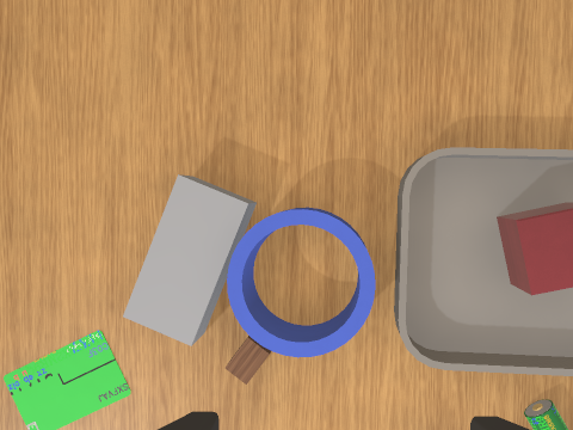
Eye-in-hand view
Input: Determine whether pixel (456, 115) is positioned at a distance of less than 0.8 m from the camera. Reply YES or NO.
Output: YES.
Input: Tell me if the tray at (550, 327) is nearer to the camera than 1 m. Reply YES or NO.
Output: YES.
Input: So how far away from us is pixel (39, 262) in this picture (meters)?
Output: About 0.439 m.
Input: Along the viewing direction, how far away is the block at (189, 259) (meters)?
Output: About 0.388 m.
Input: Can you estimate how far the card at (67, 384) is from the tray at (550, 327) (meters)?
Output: About 0.355 m.
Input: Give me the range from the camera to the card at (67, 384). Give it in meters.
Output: About 0.440 m.
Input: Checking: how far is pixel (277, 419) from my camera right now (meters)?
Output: About 0.426 m.
